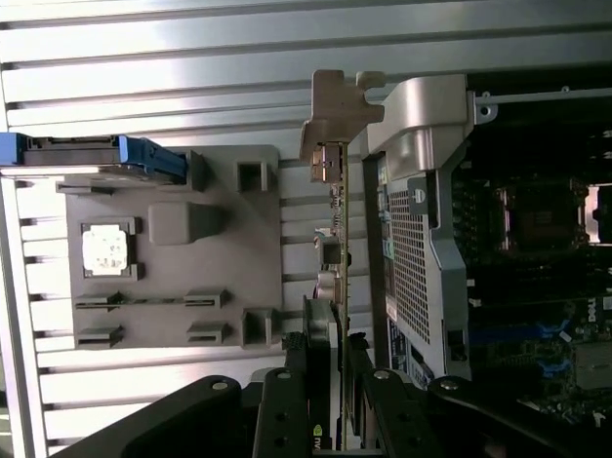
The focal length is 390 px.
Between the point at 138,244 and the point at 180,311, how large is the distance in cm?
8.2

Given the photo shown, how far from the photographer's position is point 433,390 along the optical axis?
0.100 meters

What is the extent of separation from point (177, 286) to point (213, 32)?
265 millimetres

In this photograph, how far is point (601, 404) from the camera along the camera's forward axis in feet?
1.318

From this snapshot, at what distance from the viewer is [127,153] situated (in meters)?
0.233

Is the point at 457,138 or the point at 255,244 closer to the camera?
the point at 457,138

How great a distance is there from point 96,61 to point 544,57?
465mm

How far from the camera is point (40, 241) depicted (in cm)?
39.9

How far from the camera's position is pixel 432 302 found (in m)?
0.255

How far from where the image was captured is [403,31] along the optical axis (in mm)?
396

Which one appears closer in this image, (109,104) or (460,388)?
(460,388)

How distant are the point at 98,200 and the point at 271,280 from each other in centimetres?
19.6

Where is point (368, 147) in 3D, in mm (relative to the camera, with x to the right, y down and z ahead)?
(57, -74, 350)

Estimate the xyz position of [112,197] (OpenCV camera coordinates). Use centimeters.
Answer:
(-19.7, -3.2, 39.0)

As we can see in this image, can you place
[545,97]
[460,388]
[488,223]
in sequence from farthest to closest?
[488,223]
[545,97]
[460,388]

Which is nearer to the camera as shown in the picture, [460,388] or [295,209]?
[460,388]

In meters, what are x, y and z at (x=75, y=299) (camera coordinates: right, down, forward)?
(-0.225, 0.069, 0.371)

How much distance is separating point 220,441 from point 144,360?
35.8 cm

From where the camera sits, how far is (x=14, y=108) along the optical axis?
39.5 centimetres

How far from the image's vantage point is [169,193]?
0.387m

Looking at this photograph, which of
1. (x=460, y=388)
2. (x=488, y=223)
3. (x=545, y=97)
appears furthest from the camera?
(x=488, y=223)

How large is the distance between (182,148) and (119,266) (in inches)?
5.23

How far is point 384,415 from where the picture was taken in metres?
0.087
